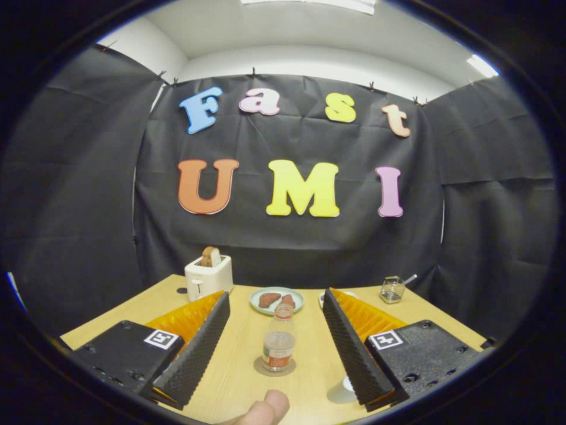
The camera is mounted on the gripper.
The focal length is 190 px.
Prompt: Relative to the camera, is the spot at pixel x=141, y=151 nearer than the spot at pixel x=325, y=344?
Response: no

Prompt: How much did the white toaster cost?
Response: I can't tell the toaster's price from the photo.

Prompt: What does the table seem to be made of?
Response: Light-coloured wood

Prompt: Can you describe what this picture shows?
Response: A wide-angle view between two black and orange gripper fingers shows a wooden table with a toaster, a plate of food and a clear container, in front of a black curtain with colourful letters reading "Fast UMI".

